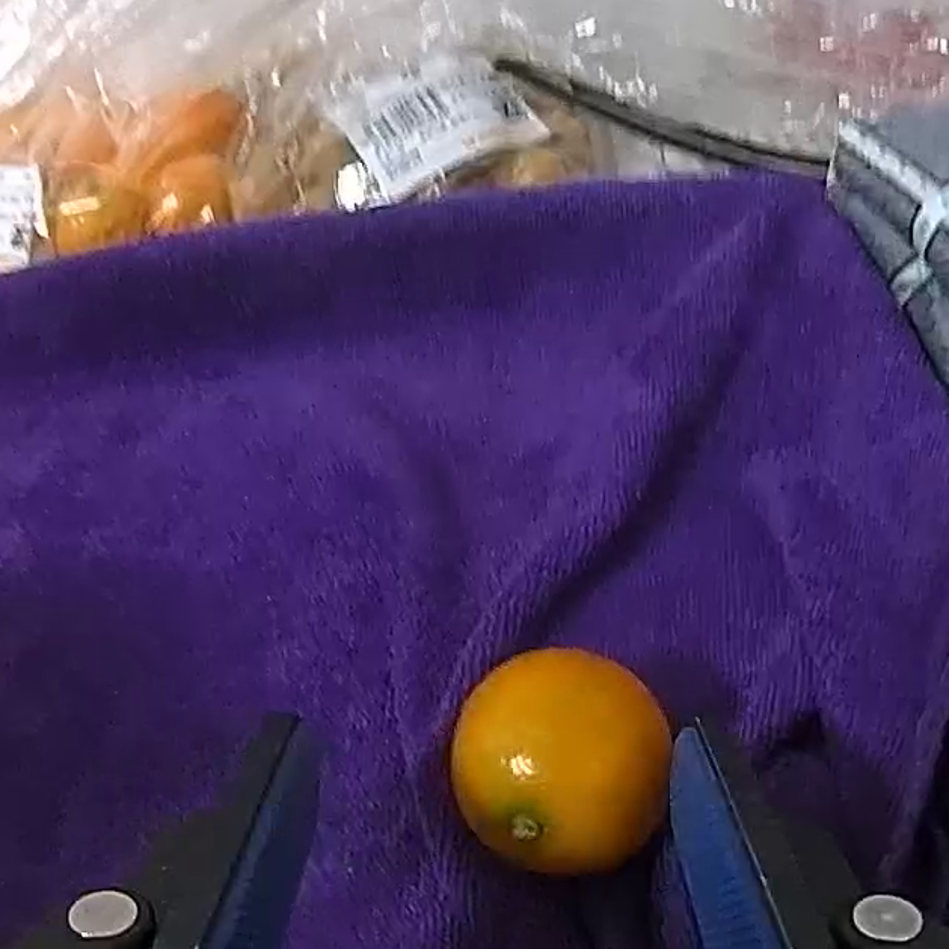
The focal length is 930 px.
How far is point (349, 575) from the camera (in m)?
0.18
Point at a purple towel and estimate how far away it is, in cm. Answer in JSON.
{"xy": [27, 534], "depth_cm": 20.2}
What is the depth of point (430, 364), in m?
0.21
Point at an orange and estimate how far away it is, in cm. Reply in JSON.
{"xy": [555, 746], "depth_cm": 12.2}
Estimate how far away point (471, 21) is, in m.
0.26
